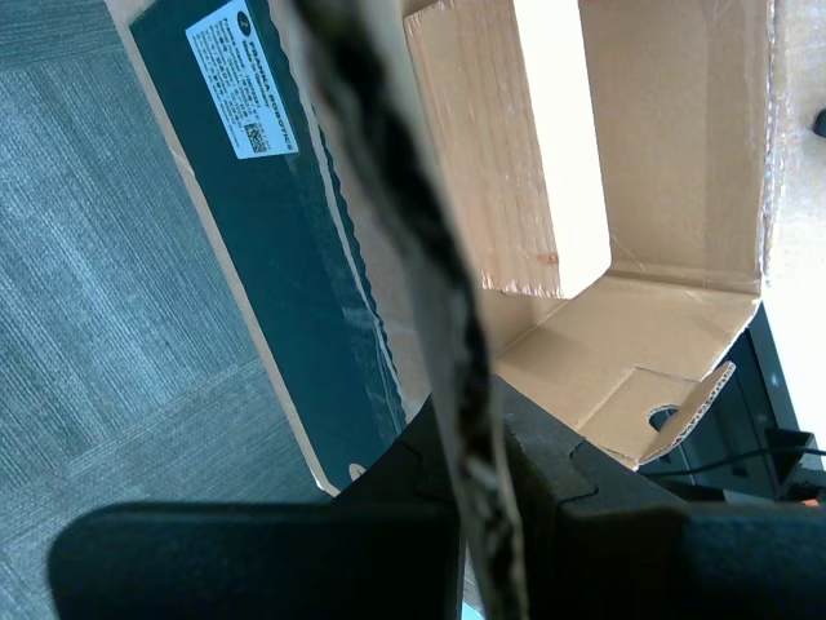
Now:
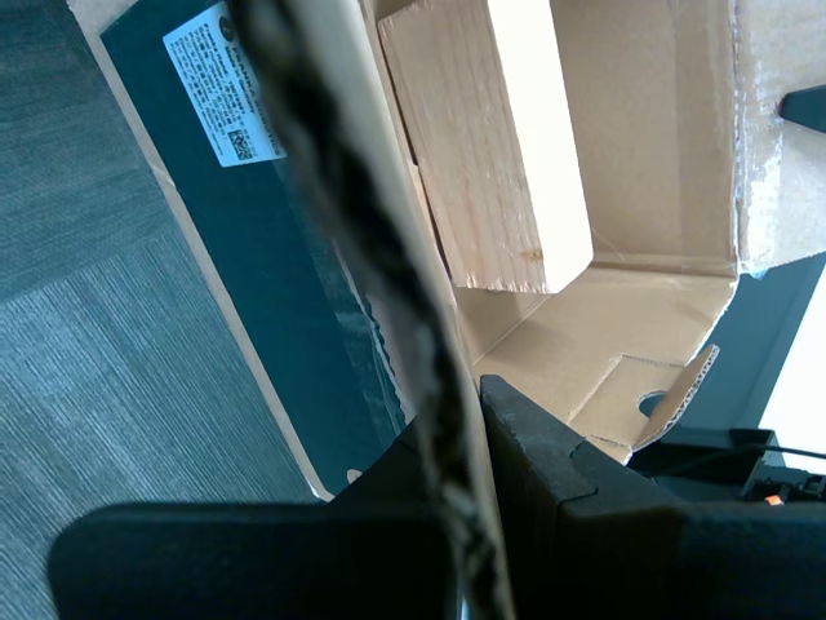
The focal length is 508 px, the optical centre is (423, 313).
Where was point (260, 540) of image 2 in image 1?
on the gripper
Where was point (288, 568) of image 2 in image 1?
on the gripper
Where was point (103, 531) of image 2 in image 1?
on the gripper
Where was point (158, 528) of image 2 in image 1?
on the gripper
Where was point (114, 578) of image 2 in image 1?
on the gripper
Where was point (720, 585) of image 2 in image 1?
on the gripper
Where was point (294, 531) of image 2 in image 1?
on the gripper
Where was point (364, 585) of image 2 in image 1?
on the gripper
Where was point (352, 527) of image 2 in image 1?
on the gripper
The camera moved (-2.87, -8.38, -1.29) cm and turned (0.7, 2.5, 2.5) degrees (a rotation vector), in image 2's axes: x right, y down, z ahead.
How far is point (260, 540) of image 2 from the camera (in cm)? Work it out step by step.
In image 1: it moves with the camera, so can't triangulate
Estimated depth ≈ 3.3 cm
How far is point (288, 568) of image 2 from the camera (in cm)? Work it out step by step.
In image 1: it moves with the camera, so can't triangulate
Estimated depth ≈ 3.4 cm
